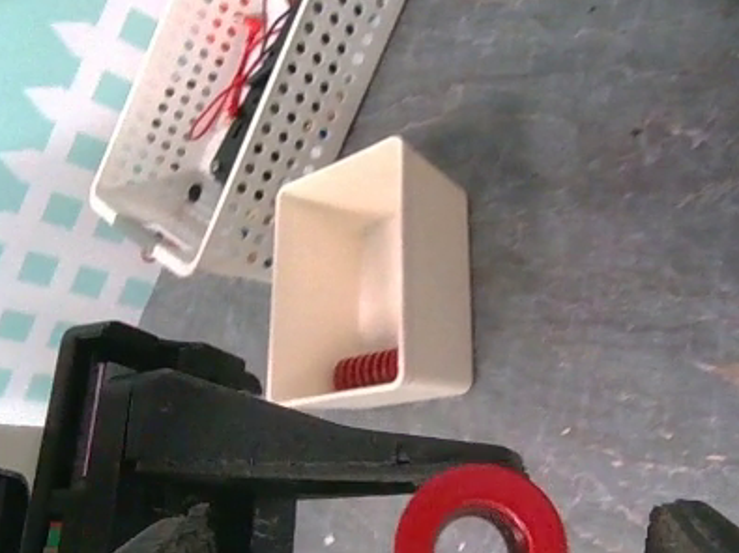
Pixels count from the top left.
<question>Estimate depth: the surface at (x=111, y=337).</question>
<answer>Roughly 7.0 in from the viewpoint.</answer>
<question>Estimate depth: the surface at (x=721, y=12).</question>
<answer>Roughly 14.6 in from the viewpoint.</answer>
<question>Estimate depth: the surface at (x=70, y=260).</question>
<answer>Roughly 28.4 in from the viewpoint.</answer>
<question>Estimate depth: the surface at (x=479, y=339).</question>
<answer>Roughly 16.9 in from the viewpoint.</answer>
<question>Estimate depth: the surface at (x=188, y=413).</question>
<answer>Roughly 6.1 in from the viewpoint.</answer>
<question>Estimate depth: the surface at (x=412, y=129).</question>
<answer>Roughly 20.2 in from the viewpoint.</answer>
